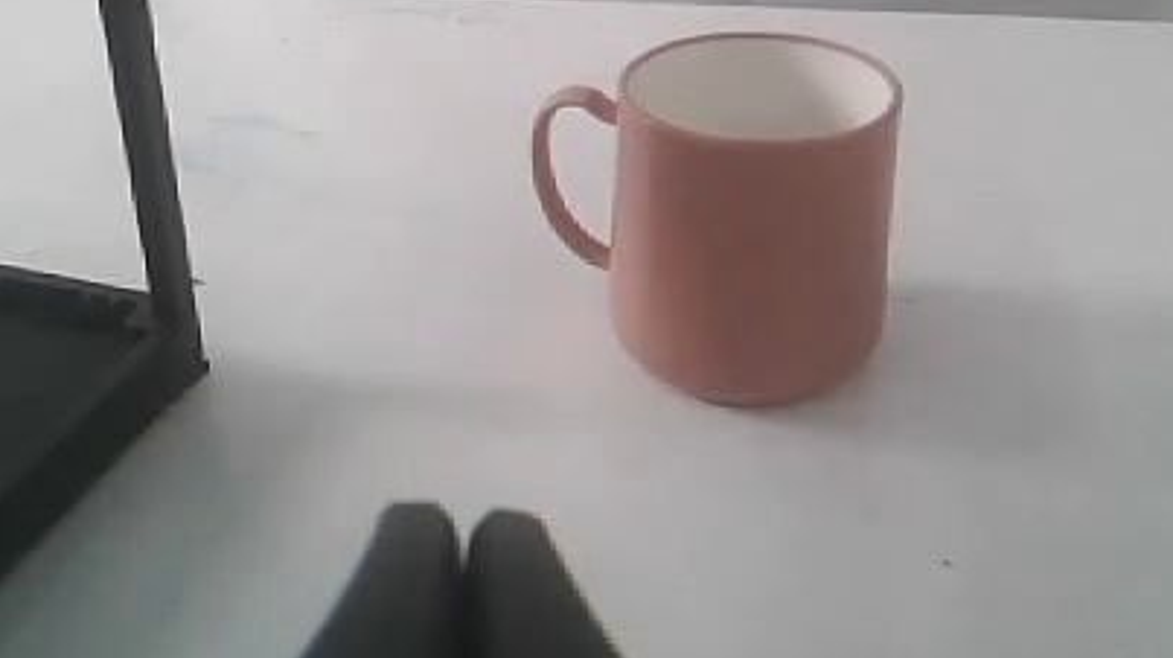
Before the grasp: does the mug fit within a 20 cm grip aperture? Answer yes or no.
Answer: yes
